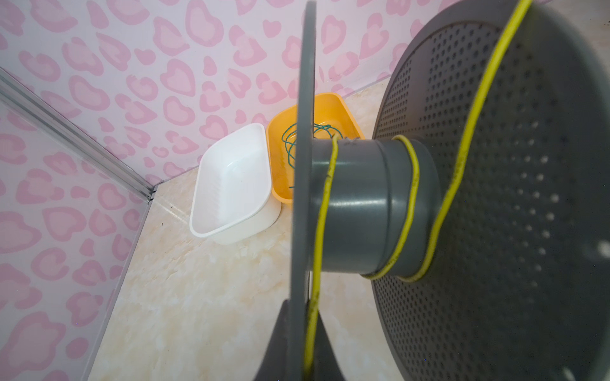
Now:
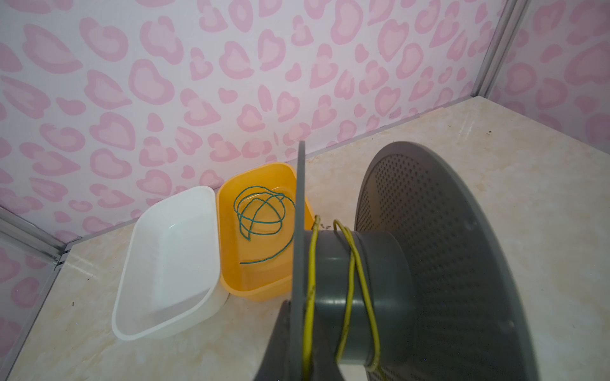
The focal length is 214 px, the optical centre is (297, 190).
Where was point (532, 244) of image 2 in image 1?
out of view
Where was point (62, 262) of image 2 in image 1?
[152, 199]
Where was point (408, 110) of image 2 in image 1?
hidden
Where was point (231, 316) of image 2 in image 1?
[283, 230]
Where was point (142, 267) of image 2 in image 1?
[209, 192]
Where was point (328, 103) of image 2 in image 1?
[379, 23]
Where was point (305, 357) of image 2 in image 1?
on the gripper
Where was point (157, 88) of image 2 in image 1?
[208, 28]
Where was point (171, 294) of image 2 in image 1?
[232, 214]
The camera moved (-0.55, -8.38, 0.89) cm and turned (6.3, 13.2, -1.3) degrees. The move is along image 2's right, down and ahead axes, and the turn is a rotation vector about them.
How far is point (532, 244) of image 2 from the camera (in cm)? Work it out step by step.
Same point in image 1: out of view, so can't triangulate
Estimated depth ≈ 32.4 cm
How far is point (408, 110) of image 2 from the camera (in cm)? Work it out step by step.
Same point in image 1: hidden, so can't triangulate
Estimated depth ≈ 60.1 cm
